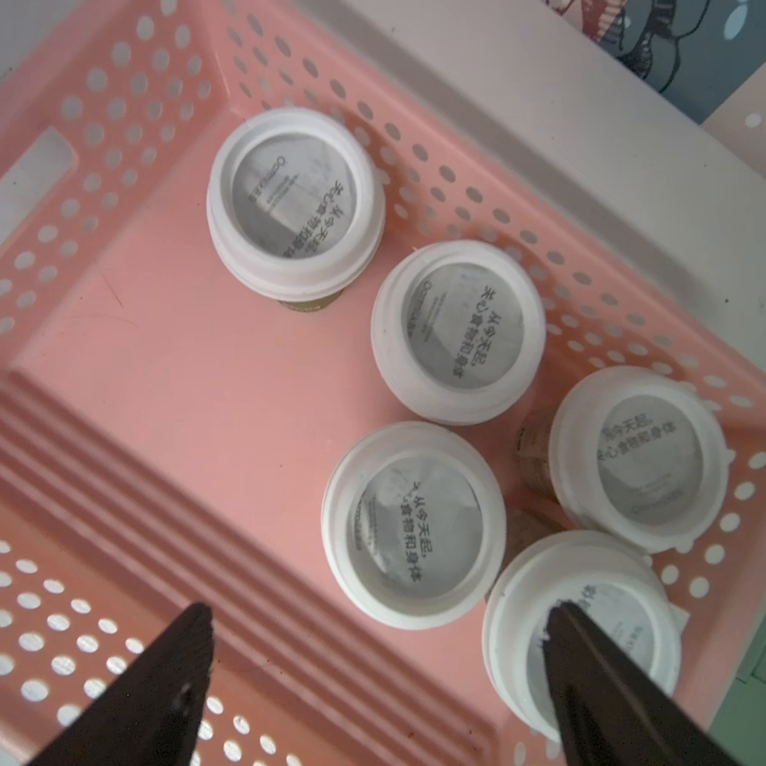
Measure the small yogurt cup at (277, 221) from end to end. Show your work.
Real size: about 7.2 cm
Edges: (229, 270), (357, 142)
Size in the image = sqrt((357 - 229)^2 + (270 - 142)^2) = 181 px
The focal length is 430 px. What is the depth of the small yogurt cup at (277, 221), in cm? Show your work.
Distance = focal length * real size / size in the image = 430 * 7.2 / 181 = 17.1 cm
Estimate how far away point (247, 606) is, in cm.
22.0
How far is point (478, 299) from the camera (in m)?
0.17
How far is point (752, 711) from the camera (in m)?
0.23
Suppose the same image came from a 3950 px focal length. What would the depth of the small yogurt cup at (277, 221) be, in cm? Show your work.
Distance = focal length * real size / size in the image = 3950 * 7.2 / 181 = 157.1 cm
